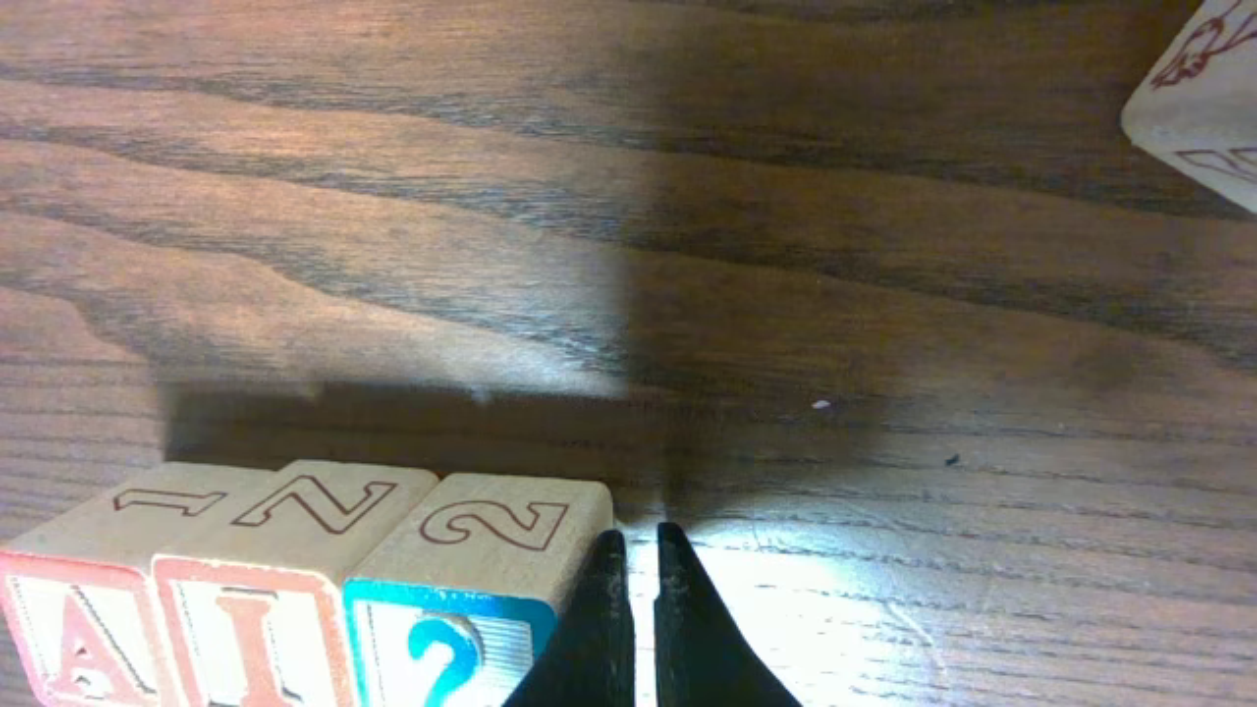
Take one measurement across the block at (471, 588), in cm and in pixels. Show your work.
Physical size ≈ 2.8 cm
Opposite edges: (344, 591), (566, 587)
Size in the image = √((566 − 344)² + (591 − 587)²) = 222 px
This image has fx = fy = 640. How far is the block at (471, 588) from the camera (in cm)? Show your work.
Distance = focal length × physical size / size in the image = 640 × 2.8 / 222 = 8.1 cm
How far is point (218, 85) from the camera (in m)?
0.098
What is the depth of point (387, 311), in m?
0.102
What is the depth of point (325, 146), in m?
0.097
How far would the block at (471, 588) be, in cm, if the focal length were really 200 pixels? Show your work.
Distance = focal length × physical size / size in the image = 200 × 2.8 / 222 = 2.5 cm
